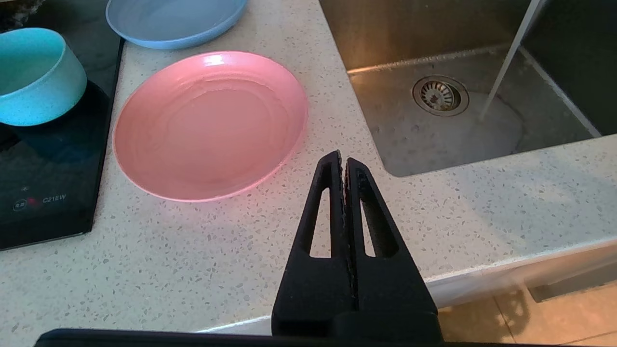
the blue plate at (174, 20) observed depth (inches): 18.6
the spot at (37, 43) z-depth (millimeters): 391
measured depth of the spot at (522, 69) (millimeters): 687
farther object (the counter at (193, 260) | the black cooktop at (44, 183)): black cooktop
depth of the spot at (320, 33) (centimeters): 44.4
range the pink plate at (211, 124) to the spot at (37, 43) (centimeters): 25.3
